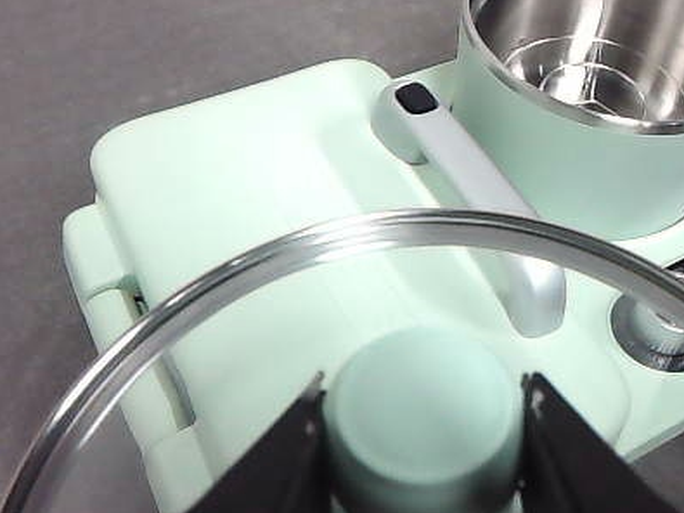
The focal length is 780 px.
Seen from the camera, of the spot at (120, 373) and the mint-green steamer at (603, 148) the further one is the mint-green steamer at (603, 148).
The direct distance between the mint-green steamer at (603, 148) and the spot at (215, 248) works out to 18.2 cm.
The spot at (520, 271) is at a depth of 31.6 cm.
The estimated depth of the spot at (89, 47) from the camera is 57.7 cm.
